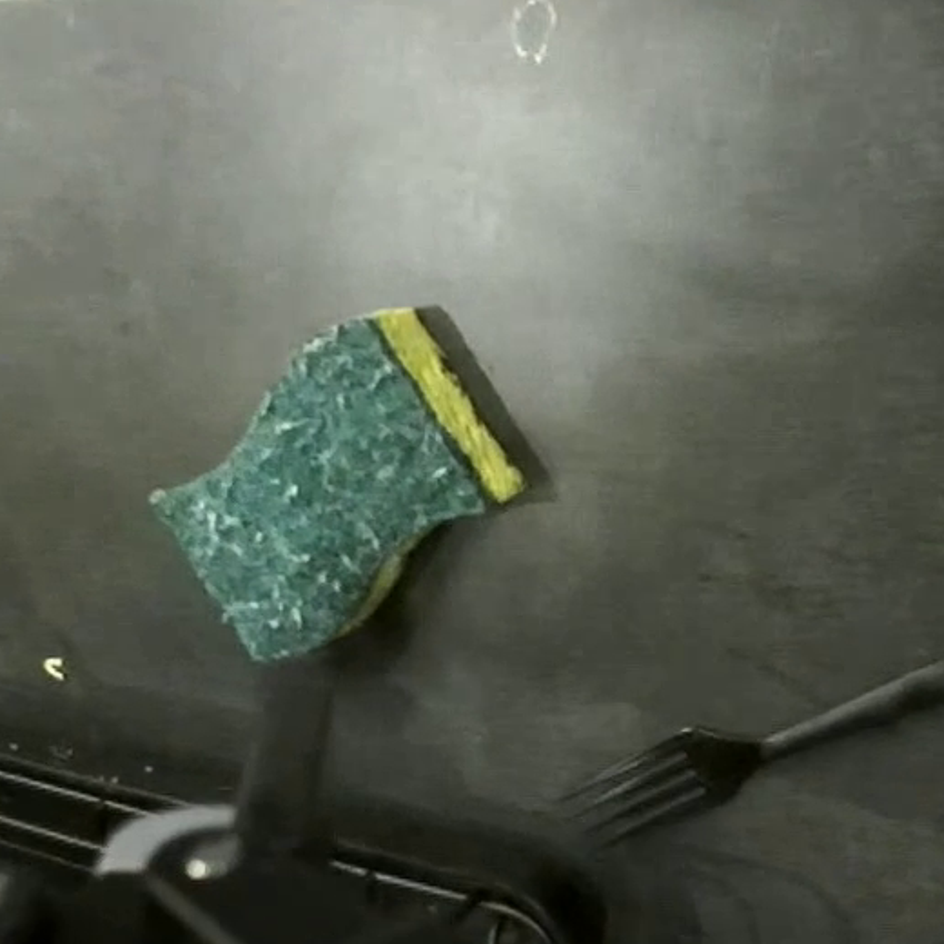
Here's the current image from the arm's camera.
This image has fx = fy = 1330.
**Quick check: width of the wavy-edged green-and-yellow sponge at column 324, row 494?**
roughly 0.068 meters

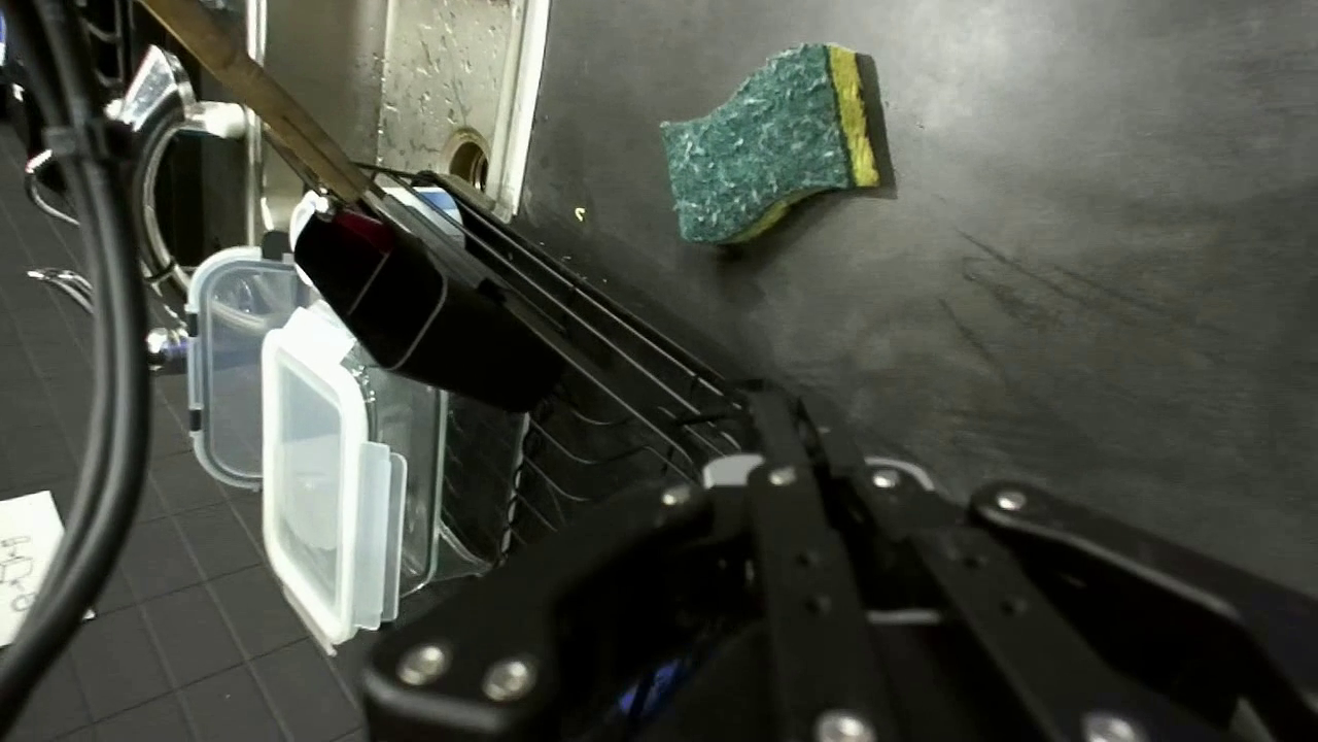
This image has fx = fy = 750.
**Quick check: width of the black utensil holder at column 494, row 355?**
roughly 0.054 meters

